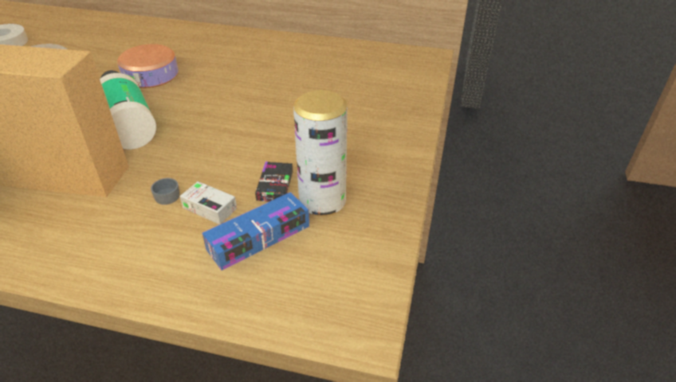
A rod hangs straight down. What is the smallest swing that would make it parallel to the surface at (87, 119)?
0 deg
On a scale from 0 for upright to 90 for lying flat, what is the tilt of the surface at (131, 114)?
0 deg
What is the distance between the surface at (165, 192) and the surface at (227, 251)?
0.147 m
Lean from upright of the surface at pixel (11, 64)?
90 deg
